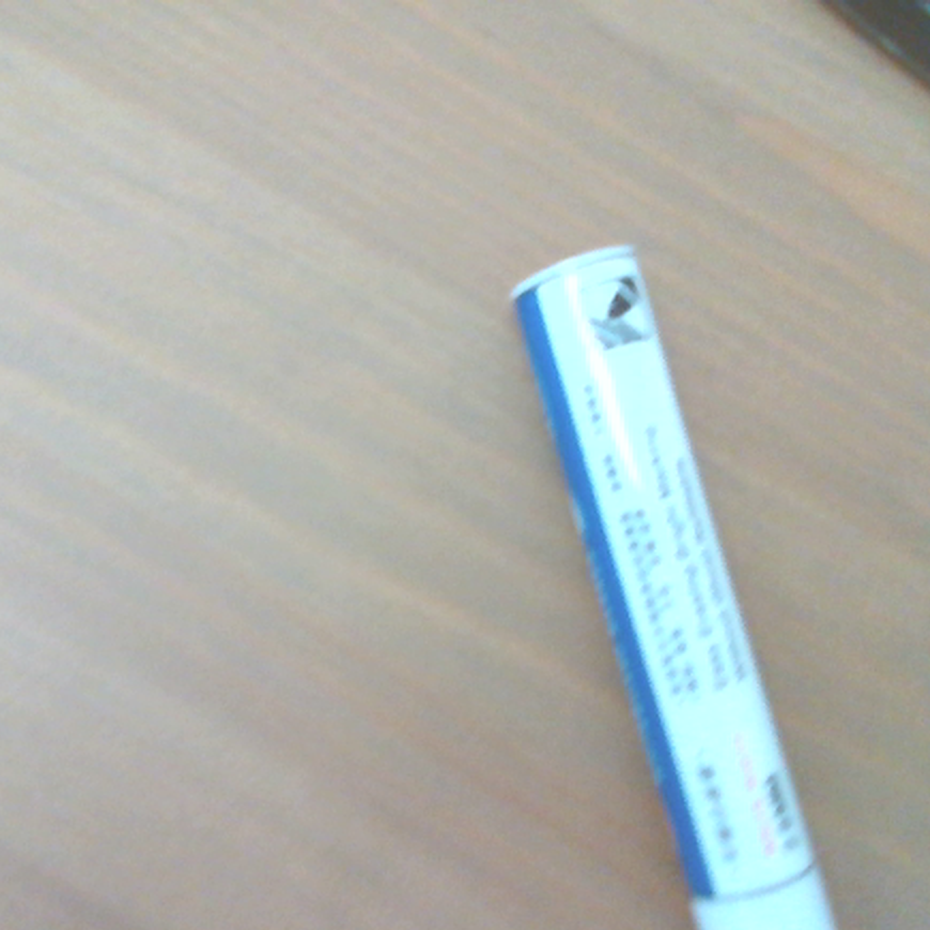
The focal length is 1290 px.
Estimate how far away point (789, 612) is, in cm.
19.2
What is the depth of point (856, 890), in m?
0.188
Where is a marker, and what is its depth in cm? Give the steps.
Position in the image: (674, 687)
Edge pixels: (621, 668), (744, 632)
Size in pixels = √((744 − 621)² + (668 − 632)²) = 128 px
Physical size ≈ 1.6 cm
Depth = focal length × physical size / size in pixels = 1290 × 1.6 / 128 = 16.1 cm
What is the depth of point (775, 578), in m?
0.192
